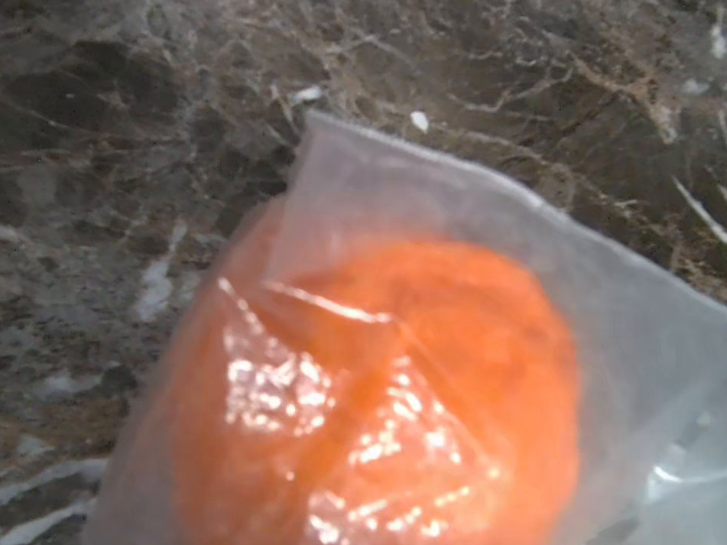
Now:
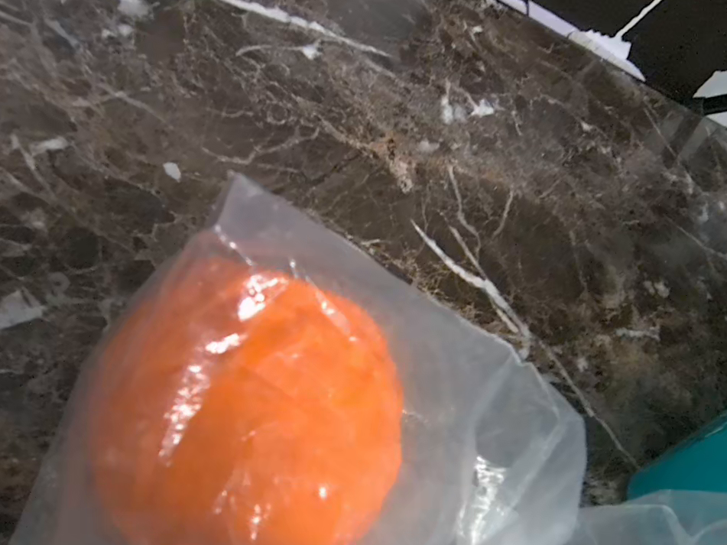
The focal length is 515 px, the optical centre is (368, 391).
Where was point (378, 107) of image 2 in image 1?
[638, 41]
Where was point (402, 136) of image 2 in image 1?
[665, 75]
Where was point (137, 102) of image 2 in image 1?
[387, 45]
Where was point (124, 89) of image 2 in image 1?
[375, 33]
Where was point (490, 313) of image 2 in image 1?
out of view
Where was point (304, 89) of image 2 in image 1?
[556, 24]
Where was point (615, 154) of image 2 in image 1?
out of view
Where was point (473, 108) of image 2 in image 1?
out of view
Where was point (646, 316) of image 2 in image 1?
out of view
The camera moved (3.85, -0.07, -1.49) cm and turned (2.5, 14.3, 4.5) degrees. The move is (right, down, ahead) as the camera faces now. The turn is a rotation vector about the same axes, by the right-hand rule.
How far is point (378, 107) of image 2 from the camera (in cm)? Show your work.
In image 1: (638, 41)
Lens distortion: small, but non-square pixels can throw off triangulation
Depth by eye ≈ 24.5 cm
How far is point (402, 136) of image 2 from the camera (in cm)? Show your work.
In image 1: (665, 75)
Lens distortion: small, but non-square pixels can throw off triangulation
Depth by eye ≈ 24.8 cm
